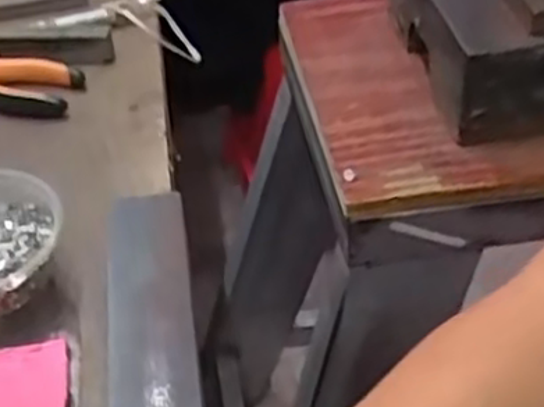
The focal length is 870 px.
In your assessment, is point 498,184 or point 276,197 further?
point 276,197

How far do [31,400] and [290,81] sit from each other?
47.1cm

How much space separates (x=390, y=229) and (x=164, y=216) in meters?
0.179

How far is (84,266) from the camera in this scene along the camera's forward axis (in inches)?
20.69

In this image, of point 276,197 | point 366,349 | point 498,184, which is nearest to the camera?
point 498,184

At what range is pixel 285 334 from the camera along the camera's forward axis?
117.6 cm

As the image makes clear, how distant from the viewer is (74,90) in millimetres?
678

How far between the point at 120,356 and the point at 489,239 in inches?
12.30

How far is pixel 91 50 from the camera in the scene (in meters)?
0.709

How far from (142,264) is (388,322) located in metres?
0.253

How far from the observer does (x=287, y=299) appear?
1.103 meters

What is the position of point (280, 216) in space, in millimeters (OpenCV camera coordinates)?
(8, 14, 992)

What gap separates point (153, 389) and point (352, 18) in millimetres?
476

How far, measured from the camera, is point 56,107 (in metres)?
0.658

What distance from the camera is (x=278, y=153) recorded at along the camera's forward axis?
0.921m

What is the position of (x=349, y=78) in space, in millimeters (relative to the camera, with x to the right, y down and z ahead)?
(64, -106, 745)

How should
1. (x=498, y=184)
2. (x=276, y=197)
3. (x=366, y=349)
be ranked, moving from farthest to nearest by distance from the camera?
1. (x=276, y=197)
2. (x=366, y=349)
3. (x=498, y=184)

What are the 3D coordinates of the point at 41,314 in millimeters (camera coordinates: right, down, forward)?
(-136, 66, 503)

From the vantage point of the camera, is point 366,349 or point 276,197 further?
point 276,197

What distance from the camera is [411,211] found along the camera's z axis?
63.6 centimetres

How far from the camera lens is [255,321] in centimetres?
111.9

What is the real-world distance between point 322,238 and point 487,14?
44.1 cm
